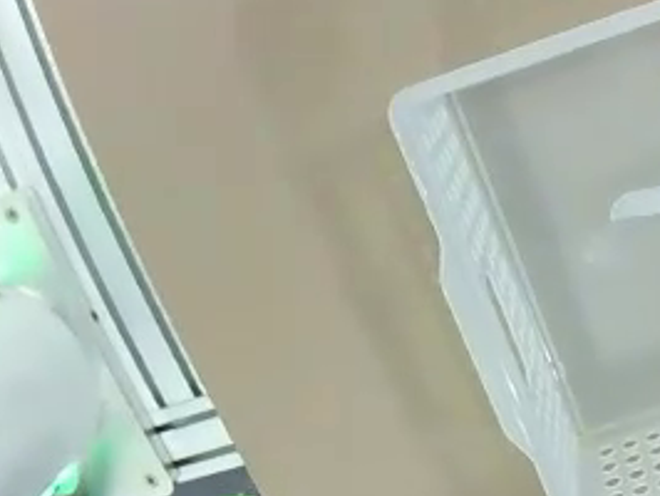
What's the distance from my viewpoint to point (502,452)? Use cm. Digits only.
43.3

Camera distance of point (102,26)? Use cm. Digits only.
39.8

Of point (246,450) and point (336,70), which has the smaller depth?
point (336,70)

please estimate depth for point (363,174)
Use cm. Digits only.
39.9

Give me the range from the camera to point (217,229). Use cm. Digits only.
42.1

